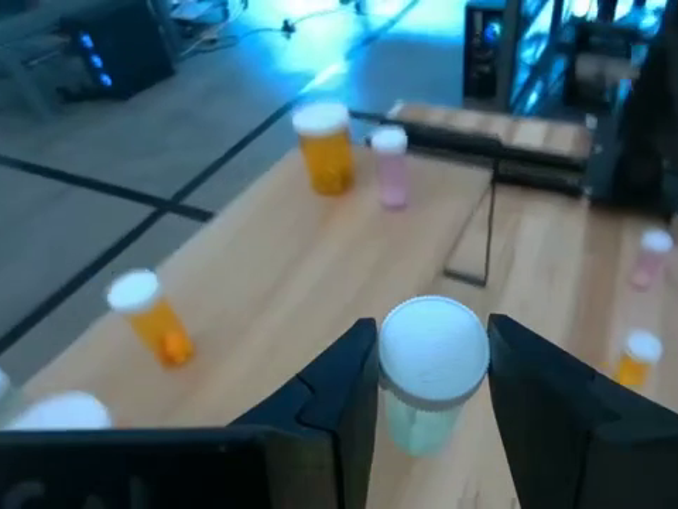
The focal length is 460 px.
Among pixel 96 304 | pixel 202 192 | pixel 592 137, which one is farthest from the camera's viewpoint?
pixel 202 192

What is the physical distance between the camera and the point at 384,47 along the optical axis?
10.461 feet

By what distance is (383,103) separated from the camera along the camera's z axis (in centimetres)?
257.0

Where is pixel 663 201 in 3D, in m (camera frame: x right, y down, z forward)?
(0.391, -0.064, 0.512)

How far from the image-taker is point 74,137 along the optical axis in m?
2.789

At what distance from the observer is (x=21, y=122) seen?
305.2cm

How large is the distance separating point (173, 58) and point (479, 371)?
3.836m

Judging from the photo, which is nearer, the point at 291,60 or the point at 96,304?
the point at 96,304

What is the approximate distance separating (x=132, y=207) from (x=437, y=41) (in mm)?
2274

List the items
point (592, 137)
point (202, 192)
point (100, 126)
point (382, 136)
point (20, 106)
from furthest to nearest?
1. point (20, 106)
2. point (100, 126)
3. point (202, 192)
4. point (592, 137)
5. point (382, 136)

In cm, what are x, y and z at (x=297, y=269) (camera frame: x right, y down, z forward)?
(-2.9, 1.1, 33.7)

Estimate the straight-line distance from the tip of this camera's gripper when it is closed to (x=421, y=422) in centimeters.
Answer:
2.1

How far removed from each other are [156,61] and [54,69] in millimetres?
625

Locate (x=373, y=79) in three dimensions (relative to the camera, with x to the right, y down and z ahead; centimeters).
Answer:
(21.8, -107.6, 282.0)

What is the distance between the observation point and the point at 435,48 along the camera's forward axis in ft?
10.042

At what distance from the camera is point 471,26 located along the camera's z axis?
7.583 feet

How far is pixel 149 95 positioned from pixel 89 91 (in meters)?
0.434

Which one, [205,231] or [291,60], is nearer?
[205,231]

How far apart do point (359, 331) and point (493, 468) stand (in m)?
0.321

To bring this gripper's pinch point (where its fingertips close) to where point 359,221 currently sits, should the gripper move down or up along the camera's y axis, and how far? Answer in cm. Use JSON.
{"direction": "up", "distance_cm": 4.7}

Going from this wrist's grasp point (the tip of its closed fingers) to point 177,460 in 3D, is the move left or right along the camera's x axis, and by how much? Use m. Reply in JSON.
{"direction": "left", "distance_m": 0.034}

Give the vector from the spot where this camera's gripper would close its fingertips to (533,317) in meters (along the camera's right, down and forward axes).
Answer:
(0.177, 0.044, 0.342)

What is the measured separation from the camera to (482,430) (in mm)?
376

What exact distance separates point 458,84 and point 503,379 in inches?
110.97

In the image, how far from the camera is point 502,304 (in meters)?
0.468

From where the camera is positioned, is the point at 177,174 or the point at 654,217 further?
the point at 177,174

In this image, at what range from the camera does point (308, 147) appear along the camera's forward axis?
1.222ft
